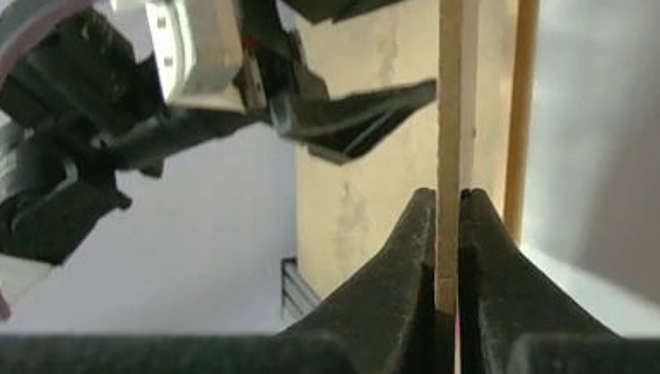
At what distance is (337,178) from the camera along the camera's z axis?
0.855 m

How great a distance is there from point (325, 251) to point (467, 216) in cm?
79.6

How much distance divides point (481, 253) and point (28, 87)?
0.387 metres

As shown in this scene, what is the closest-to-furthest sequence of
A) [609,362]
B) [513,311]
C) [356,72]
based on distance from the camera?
[609,362] < [513,311] < [356,72]

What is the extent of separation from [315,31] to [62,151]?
468mm

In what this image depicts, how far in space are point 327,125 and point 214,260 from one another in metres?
0.667

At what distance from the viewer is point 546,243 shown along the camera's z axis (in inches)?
18.95

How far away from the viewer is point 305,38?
91.1cm

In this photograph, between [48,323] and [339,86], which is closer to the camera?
[339,86]

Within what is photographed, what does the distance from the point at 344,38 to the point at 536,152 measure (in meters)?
0.359

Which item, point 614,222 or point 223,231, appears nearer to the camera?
point 614,222

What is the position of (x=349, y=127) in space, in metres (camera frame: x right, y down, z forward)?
(0.013, -0.036, 0.442)

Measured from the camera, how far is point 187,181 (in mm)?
994

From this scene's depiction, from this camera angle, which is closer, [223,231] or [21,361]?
[21,361]

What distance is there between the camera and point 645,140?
38.0 centimetres

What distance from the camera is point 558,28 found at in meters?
0.442

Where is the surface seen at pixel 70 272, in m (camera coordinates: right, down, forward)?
(-0.308, 0.101, 0.978)

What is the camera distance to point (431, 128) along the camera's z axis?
2.014ft

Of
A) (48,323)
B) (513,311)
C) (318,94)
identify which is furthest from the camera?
(48,323)

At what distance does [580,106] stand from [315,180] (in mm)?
526

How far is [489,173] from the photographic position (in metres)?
0.542

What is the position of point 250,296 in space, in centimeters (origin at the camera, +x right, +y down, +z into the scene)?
(-10.4, 14.9, 107.6)

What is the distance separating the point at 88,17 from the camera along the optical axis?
0.422m
